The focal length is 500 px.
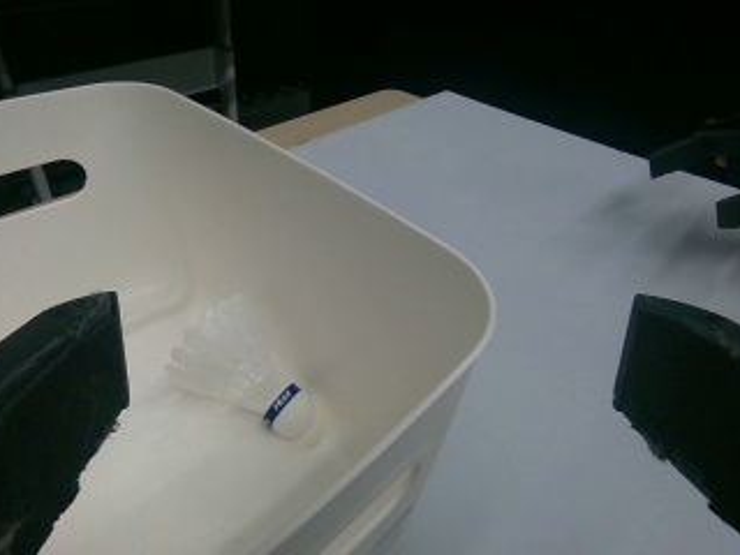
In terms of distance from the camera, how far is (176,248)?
13.03 inches

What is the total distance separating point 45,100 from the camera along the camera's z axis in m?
0.248

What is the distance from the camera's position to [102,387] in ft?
0.243

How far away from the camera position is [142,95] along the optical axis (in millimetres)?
270

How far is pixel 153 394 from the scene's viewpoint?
28.2 centimetres

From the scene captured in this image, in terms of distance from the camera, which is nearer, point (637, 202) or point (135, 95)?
point (135, 95)

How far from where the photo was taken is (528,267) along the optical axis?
1.404ft

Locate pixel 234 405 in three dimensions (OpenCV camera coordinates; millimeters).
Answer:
(-78, 74, 281)

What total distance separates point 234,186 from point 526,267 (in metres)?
0.265

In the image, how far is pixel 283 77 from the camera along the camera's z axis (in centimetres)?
229.8

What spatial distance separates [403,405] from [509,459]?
0.299 ft

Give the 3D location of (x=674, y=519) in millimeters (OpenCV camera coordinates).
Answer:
(154, 123, 268)

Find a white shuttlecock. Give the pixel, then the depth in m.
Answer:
[241,375], 0.275 m

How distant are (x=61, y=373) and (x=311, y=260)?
17.7cm

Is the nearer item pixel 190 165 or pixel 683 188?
pixel 190 165

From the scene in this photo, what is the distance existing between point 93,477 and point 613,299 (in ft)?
1.231

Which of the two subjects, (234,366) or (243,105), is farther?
(243,105)

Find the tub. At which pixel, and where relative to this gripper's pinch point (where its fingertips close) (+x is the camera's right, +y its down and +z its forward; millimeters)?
(391, 243), offset (8, -19, 81)

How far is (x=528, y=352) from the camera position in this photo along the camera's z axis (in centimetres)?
34.9
